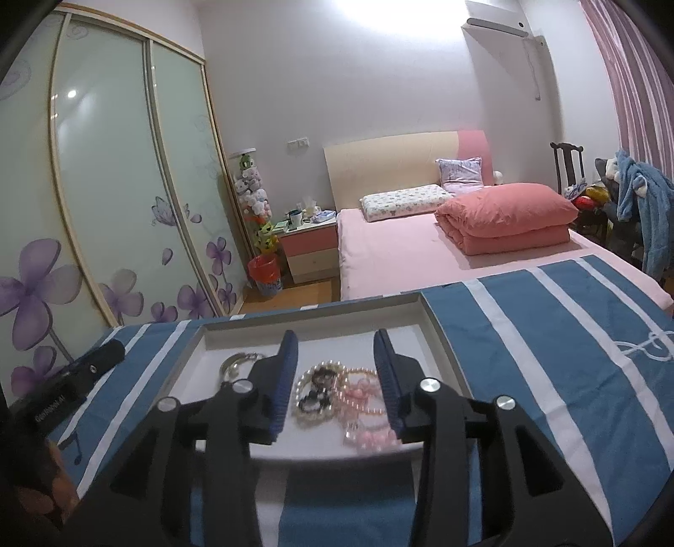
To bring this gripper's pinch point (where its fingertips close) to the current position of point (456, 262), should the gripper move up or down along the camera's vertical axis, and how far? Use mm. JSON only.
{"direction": "up", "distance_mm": 89}

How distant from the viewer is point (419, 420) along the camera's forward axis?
0.068m

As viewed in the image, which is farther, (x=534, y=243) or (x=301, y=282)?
(x=301, y=282)

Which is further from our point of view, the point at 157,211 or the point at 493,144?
the point at 493,144

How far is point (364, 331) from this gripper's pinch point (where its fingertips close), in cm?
20.6

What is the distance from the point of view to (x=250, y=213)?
2064mm

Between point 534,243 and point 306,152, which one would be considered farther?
point 306,152

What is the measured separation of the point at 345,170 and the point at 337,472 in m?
2.110

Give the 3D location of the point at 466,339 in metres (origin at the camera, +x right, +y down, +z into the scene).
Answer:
(0.154, 0.077, 0.273)

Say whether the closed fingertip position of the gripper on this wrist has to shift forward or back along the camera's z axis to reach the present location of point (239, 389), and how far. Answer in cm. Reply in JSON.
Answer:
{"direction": "back", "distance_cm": 5.3}

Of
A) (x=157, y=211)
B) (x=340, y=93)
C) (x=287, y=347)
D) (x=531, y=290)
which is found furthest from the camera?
(x=340, y=93)

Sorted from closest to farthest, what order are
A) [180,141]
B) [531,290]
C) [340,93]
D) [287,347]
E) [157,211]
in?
[287,347] < [531,290] < [157,211] < [180,141] < [340,93]

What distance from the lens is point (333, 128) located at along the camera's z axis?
1920 mm

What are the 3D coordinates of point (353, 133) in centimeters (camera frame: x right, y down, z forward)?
(14.3, -118.2, 193.6)

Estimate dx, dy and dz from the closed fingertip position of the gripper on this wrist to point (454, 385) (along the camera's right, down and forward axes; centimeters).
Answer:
(10.9, 6.7, 7.8)

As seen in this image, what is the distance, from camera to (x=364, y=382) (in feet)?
0.788

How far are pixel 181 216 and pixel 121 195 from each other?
1.579ft

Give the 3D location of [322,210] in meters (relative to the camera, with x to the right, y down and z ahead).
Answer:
(-0.115, -0.563, 2.218)

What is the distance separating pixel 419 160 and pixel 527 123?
1.387m

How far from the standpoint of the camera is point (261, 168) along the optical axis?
6.762 ft

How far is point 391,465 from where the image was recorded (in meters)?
0.163

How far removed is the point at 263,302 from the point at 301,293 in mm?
315

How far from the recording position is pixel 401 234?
1.458 m

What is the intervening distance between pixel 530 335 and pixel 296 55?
96.87 inches

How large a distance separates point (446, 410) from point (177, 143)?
1.918 metres

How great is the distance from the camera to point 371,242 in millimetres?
1439

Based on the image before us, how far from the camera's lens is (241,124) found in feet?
6.188
